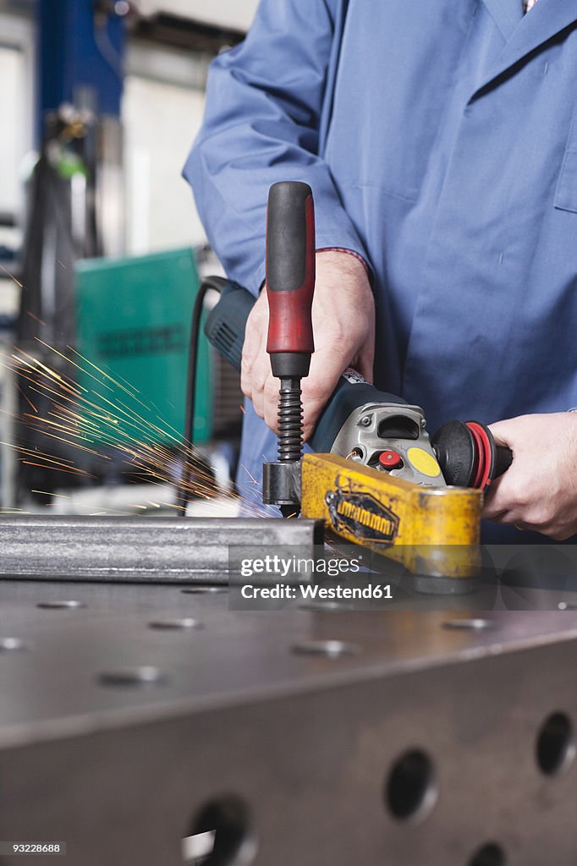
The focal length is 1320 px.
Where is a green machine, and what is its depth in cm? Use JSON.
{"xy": [140, 347], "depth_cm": 270.9}
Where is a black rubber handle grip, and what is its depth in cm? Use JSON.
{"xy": [290, 267], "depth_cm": 96.3}
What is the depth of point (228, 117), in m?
1.247
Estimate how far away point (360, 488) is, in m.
0.842
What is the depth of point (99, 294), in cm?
277.8
